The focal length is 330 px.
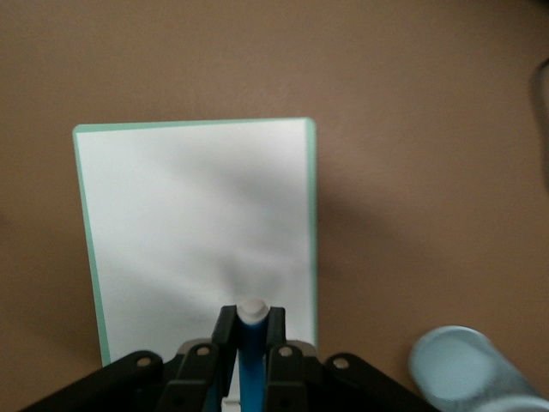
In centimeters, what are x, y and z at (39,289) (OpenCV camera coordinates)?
(-24.4, 8.5, 33.8)

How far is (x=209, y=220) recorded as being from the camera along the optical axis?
319 mm

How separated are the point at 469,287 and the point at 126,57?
39.0 cm

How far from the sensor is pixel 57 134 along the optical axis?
311mm

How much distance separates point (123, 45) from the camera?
29.6cm

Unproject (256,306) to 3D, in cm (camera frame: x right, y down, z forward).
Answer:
(-0.9, 4.7, 15.8)

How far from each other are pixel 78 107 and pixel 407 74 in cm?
30.2

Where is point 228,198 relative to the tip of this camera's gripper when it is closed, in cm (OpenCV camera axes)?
(-3.5, -6.8, 15.1)

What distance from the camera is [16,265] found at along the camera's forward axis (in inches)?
13.17

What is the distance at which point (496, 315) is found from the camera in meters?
0.33

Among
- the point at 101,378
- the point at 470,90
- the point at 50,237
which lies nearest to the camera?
the point at 101,378

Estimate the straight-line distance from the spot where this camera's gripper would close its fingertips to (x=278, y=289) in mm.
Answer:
166

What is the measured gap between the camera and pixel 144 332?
0.34m

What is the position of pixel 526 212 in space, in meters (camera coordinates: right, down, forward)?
(0.235, 0.005, 0.309)

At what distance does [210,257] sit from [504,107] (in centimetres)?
30.4

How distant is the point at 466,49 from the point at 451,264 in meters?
0.20

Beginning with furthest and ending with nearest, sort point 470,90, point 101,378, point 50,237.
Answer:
point 50,237 > point 470,90 > point 101,378

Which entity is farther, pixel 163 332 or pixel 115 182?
pixel 163 332

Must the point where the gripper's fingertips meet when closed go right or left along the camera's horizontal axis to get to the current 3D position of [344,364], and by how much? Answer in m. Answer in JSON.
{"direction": "right", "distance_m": 0.033}

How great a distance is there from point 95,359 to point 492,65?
1.581ft

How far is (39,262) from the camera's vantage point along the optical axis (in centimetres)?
33.3

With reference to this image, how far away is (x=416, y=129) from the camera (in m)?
0.30

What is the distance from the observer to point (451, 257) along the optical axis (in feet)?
1.05

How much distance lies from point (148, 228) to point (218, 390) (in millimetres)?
237

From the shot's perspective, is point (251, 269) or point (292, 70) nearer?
point (292, 70)

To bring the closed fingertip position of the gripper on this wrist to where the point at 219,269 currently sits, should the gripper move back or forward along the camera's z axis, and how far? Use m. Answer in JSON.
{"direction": "forward", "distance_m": 0.163}

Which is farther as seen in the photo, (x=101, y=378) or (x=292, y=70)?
(x=292, y=70)
